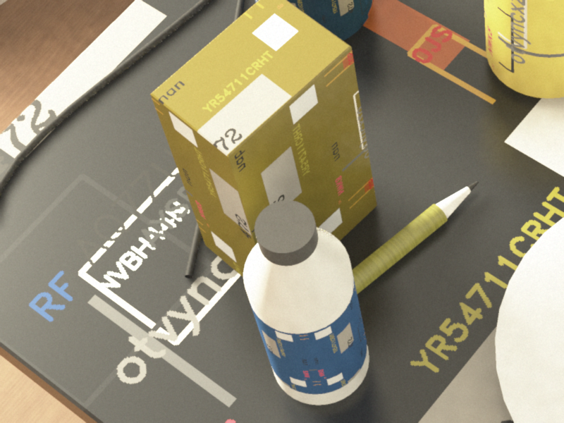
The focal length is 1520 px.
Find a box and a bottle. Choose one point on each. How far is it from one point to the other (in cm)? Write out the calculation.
Box: pixel (268, 128), depth ≈ 77.3 cm
Bottle: pixel (306, 305), depth ≈ 76.5 cm
Difference in the image plane ≈ 9.2 cm
Depth difference = 77.3 - 76.5 = 0.8 cm
Distance = √(difference in the image plane² + depth difference²) = √(9.2² + 0.8²) = 9.2 cm
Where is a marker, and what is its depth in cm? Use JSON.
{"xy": [407, 239], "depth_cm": 89.4}
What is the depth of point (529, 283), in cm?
86.5
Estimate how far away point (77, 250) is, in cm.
93.6
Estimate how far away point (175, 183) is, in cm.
95.1
